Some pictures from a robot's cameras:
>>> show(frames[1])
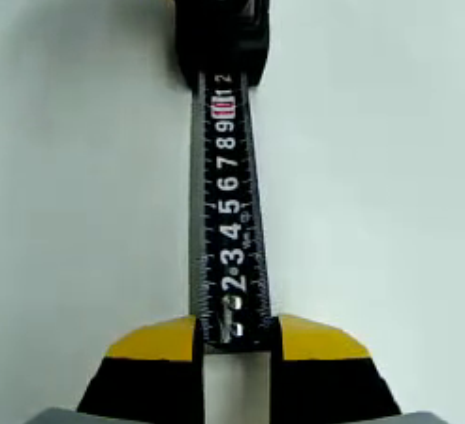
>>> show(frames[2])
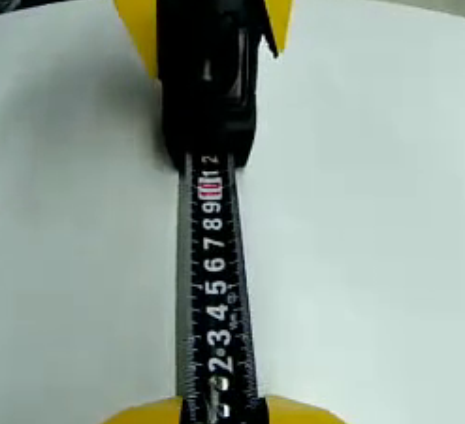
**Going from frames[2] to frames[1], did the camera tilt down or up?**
Down

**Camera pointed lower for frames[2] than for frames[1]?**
No

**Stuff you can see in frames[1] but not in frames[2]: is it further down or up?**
Down

